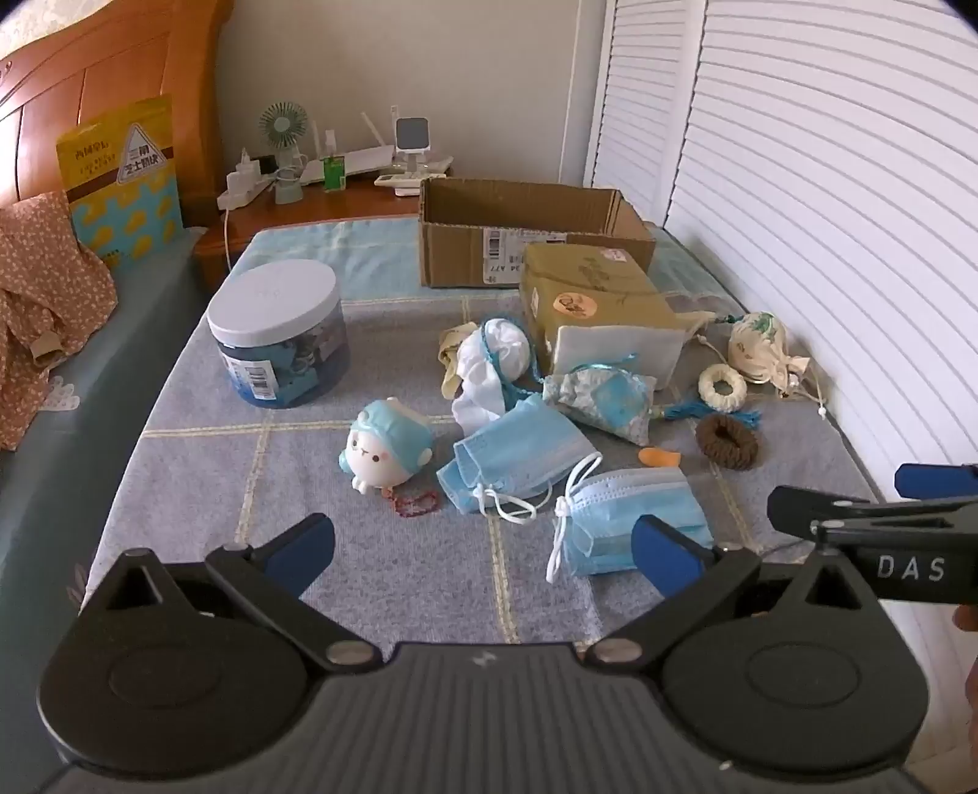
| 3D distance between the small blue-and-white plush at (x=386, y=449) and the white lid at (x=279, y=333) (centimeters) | 10.8 |
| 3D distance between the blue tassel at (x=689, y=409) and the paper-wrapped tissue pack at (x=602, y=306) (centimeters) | 10.0 |
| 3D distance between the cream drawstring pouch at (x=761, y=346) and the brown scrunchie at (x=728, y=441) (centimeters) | 12.0 |
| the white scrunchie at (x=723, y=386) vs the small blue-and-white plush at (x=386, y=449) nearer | small blue-and-white plush |
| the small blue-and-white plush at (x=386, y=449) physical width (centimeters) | 4.5 |
